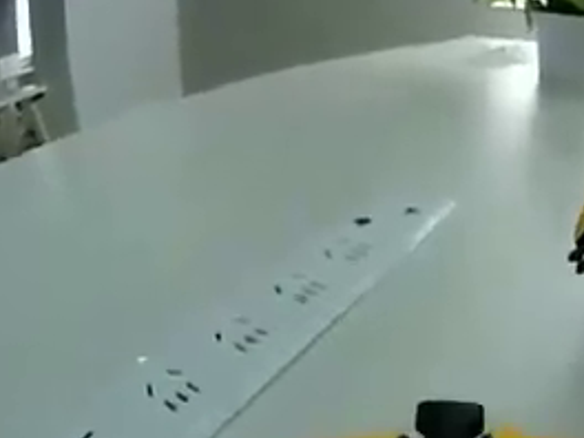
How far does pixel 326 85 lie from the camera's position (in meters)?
0.764

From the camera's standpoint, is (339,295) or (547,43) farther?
(547,43)

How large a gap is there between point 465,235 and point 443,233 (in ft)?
0.045

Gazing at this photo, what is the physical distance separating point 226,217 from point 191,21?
325.0 centimetres

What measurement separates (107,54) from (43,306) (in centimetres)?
224.4

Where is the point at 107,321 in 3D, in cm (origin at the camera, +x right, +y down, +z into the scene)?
(-10.3, 5.3, 23.8)

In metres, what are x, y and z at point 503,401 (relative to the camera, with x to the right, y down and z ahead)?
(0.076, 0.070, 0.155)

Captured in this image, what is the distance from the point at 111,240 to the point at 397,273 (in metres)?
0.208

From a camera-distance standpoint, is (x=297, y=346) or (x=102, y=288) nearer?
(x=297, y=346)

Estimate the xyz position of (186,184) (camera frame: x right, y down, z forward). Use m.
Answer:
(-0.093, -0.029, 0.405)

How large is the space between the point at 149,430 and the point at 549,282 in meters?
0.205

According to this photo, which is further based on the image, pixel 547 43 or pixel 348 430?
pixel 547 43

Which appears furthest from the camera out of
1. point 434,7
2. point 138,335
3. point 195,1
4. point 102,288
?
point 195,1

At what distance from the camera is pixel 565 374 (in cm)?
15.8

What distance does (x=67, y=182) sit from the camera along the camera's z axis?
46.8 cm

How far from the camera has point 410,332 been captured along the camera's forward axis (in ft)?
0.658

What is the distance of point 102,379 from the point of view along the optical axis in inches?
7.82

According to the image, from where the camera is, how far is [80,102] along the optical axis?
2144 millimetres

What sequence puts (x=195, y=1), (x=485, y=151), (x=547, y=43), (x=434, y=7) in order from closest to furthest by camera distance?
(x=485, y=151)
(x=547, y=43)
(x=434, y=7)
(x=195, y=1)

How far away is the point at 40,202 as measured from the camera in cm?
42.4

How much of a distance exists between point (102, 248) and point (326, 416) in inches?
8.54

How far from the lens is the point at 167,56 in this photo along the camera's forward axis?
2.426 metres

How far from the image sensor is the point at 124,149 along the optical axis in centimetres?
54.9
